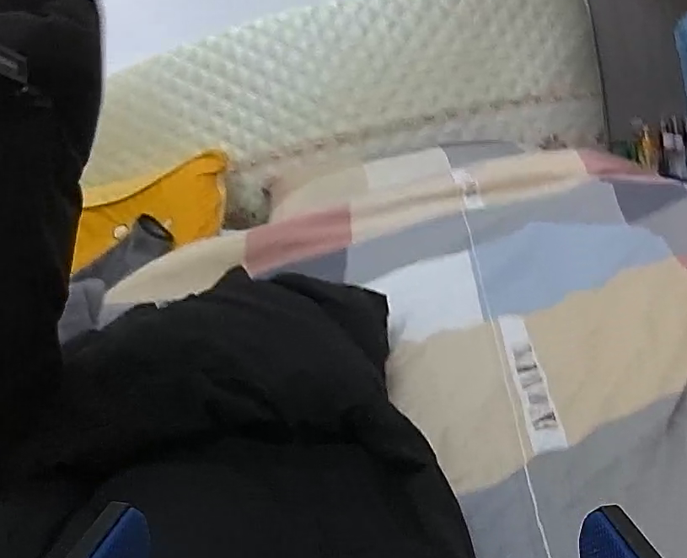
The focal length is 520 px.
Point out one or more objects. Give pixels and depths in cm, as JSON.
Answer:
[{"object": "large black jacket", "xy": [229, 512], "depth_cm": 29.5}, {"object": "padded cream headboard", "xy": [364, 66], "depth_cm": 118.4}]

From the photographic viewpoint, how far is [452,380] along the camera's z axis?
462 millimetres

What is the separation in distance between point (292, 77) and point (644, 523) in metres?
1.191

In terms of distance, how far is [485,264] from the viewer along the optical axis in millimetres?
639

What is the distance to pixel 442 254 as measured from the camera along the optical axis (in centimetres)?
69.3

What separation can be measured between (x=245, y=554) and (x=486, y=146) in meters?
0.984

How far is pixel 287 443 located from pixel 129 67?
3.965ft

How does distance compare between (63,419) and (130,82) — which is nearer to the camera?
(63,419)

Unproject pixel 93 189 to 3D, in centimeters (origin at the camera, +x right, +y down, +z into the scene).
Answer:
(-65.9, -25.6, 125.3)

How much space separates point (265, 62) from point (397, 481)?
3.706 feet

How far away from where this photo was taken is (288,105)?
122.2cm

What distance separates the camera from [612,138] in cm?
122.0

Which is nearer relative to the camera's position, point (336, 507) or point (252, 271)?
point (336, 507)

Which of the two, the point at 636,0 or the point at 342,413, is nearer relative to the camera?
the point at 342,413

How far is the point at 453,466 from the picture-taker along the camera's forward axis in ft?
1.154

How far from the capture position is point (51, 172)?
1.004 feet

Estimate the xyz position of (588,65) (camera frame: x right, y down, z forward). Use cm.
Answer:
(61.6, -57.3, 115.2)

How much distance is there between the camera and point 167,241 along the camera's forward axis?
1040mm
